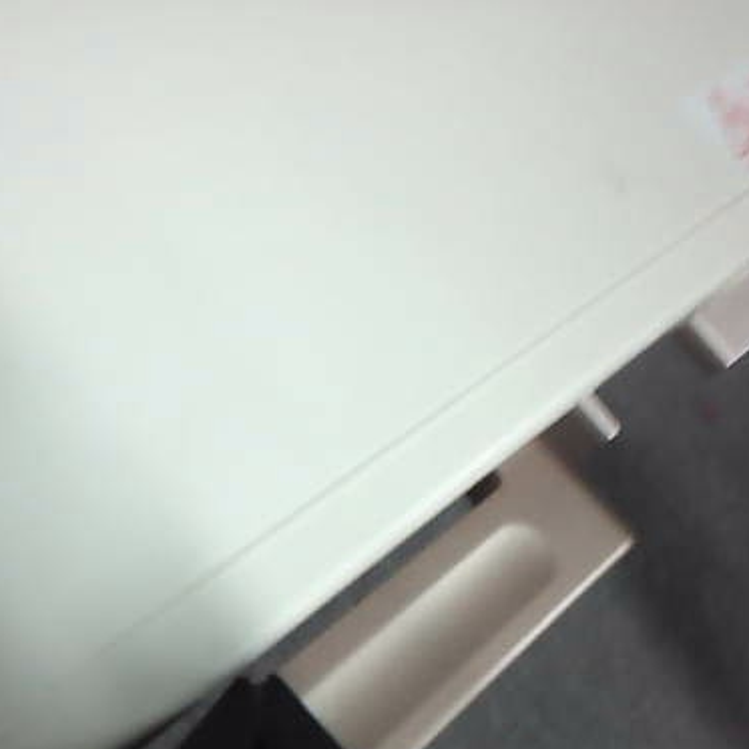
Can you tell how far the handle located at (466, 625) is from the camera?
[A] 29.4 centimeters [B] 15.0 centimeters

B

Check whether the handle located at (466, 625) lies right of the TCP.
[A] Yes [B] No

A

